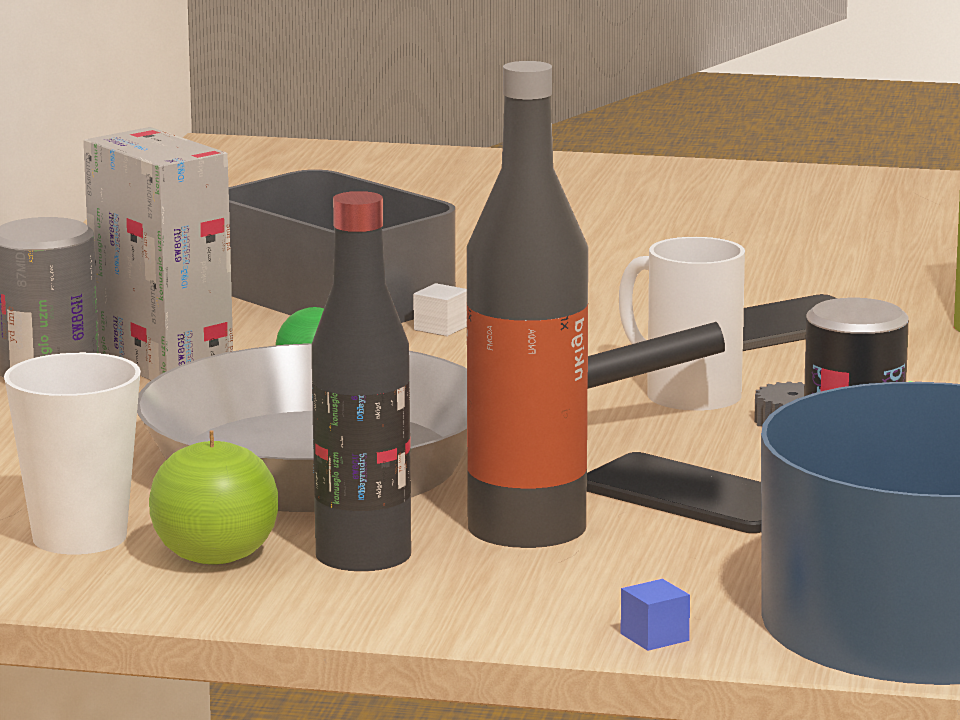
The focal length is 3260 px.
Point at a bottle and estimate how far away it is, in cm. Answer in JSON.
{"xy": [361, 402], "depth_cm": 198.0}
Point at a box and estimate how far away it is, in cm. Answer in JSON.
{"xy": [159, 247], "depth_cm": 231.9}
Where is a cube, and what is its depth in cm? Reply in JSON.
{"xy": [440, 309], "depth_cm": 245.8}
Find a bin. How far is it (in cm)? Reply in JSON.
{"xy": [303, 252], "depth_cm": 248.6}
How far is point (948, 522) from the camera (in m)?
1.815
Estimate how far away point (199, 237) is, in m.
2.335
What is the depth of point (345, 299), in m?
1.974
